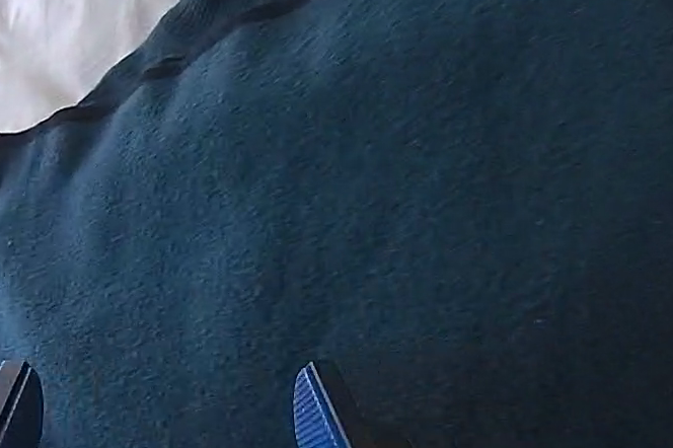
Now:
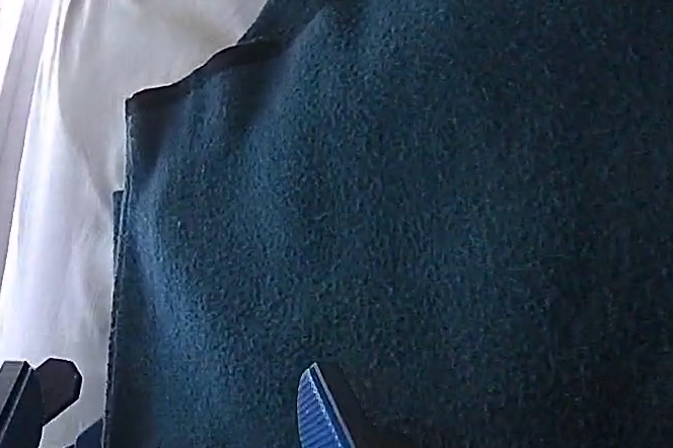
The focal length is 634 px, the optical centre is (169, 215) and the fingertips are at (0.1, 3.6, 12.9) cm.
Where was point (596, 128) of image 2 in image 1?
[305, 182]
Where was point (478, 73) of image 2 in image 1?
[236, 141]
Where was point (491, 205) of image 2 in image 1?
[229, 231]
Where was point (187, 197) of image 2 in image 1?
[18, 222]
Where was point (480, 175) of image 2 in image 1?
[226, 212]
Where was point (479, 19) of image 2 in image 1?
[244, 104]
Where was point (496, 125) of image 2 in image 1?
[241, 178]
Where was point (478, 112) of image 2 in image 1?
[231, 168]
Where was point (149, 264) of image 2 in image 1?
out of view
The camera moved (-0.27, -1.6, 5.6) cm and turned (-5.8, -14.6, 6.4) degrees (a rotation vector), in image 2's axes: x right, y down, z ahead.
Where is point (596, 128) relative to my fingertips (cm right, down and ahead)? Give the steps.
In image 1: (305, 182)
Lens distortion: too large to triangulate
Estimated depth ≈ 10.0 cm
Right of the camera ≈ 8.1 cm
Down from the camera ≈ -1.7 cm
Offset = (right, down, depth) − fingertips = (8.1, -1.7, 10.0) − (0.1, 3.6, 12.9) = (8.0, -5.3, -2.9) cm
Would closing now pinch that exact spot? no
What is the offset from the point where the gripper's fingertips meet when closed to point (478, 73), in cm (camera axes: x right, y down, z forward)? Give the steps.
In image 1: (236, 141)
Lens distortion: too large to triangulate
Estimated depth ≈ 13.1 cm
Right of the camera ≈ 7.1 cm
Down from the camera ≈ -3.3 cm
Offset = (right, down, depth) − fingertips = (7.1, -3.3, 13.1) − (0.1, 3.6, 12.9) = (7.0, -6.9, 0.2) cm
Would closing now pinch that exact spot? no
